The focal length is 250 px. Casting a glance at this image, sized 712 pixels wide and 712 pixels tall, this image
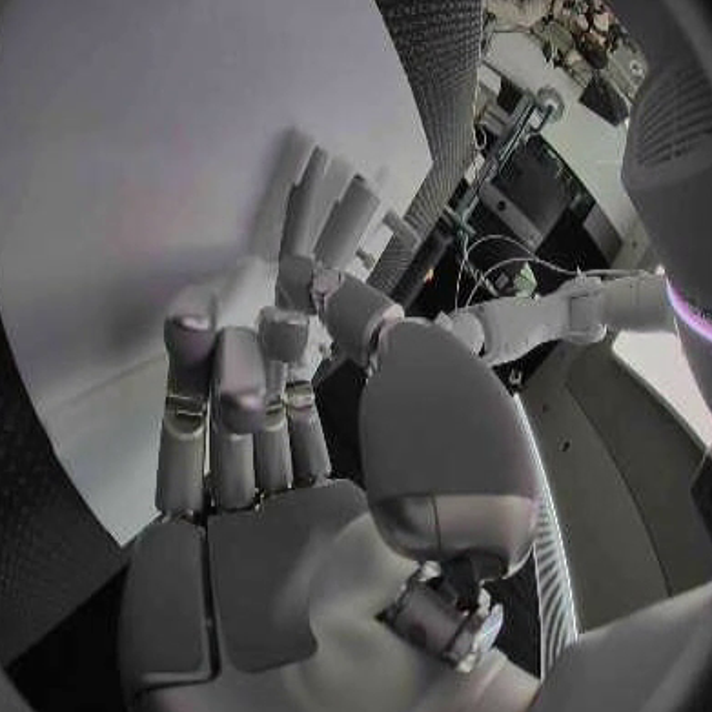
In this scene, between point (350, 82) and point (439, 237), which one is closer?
point (350, 82)

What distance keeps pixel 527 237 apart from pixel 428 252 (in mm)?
515

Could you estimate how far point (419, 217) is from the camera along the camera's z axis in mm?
443

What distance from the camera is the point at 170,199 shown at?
2.48 inches

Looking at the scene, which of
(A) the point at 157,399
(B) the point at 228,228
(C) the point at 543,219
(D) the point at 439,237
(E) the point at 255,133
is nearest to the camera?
(E) the point at 255,133

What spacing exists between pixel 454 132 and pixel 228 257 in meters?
0.371

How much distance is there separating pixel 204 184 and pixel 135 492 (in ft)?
0.671

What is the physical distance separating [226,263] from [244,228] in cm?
1.7

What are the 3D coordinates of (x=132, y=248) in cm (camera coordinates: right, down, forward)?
(-7.8, -3.0, 5.9)

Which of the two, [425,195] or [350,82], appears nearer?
[350,82]

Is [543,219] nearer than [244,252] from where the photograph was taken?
No

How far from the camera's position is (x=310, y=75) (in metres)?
0.076

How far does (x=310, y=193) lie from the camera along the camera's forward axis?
106 mm

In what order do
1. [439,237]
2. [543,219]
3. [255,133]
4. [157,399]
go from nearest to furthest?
[255,133], [157,399], [543,219], [439,237]

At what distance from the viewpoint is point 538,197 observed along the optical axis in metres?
0.840

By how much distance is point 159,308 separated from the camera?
86mm

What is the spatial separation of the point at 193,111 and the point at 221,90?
1.1cm

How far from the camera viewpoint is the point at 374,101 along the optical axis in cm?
11.8

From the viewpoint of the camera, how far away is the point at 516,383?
2.667m

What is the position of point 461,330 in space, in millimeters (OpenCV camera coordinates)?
(210, -39, 464)

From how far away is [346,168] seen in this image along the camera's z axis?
12.2 centimetres

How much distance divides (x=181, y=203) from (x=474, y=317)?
0.526m

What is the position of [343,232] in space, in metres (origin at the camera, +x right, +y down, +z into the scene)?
(-0.007, -0.060, 0.140)
